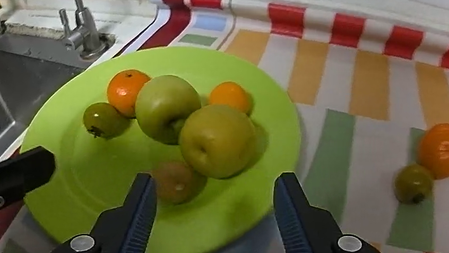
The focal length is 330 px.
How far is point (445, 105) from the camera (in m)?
0.262
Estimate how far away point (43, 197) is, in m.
0.199
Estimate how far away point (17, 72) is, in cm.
40.3
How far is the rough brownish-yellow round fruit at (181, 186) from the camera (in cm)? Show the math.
Actual span ~ 2.7 cm
Edges: (174, 160), (185, 201)
Span in pixels = sqrt((185 - 174)**2 + (201 - 160)**2) = 42 px
Distance from the camera = focal length * actual span / span in pixels = 330 * 2.7 / 42 = 21.2 cm
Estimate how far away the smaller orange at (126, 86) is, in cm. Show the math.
Actual span ~ 3.7 cm
Edges: (117, 110), (134, 69)
Span in pixels = sqrt((134 - 117)**2 + (110 - 69)**2) = 44 px
Distance from the camera = focal length * actual span / span in pixels = 330 * 3.7 / 44 = 27.8 cm
